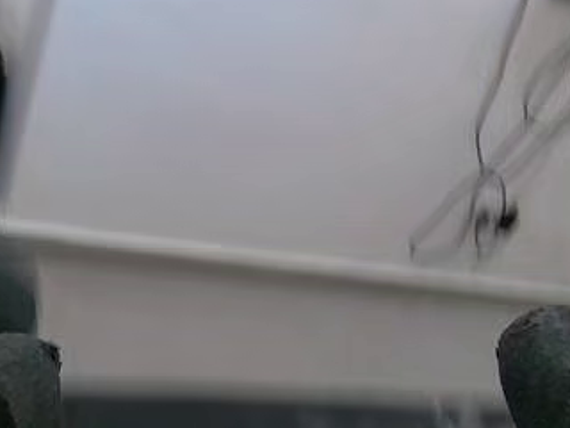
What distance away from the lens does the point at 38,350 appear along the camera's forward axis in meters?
0.093

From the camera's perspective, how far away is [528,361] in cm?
9.6

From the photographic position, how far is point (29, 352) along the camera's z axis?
90mm

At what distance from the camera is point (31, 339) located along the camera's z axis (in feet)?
0.312
